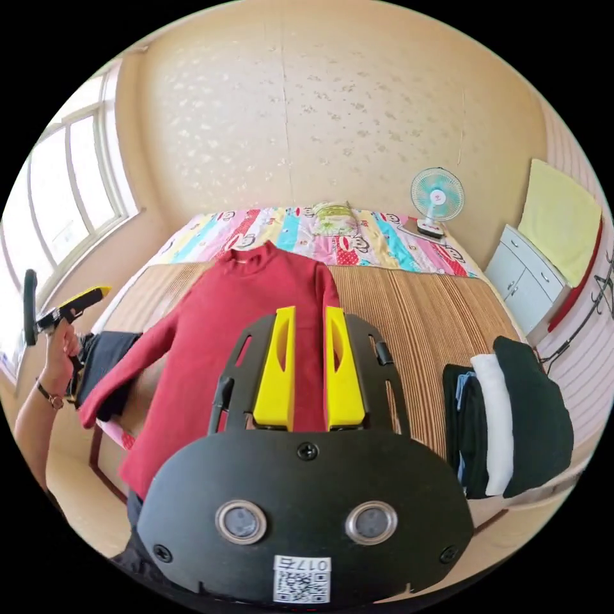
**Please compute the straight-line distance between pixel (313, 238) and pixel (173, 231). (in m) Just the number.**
1.643

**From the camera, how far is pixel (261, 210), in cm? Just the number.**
134.1

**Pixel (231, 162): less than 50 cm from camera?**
Nope.

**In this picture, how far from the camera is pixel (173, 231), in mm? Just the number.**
1516

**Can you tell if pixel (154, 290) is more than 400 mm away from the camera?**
Yep.

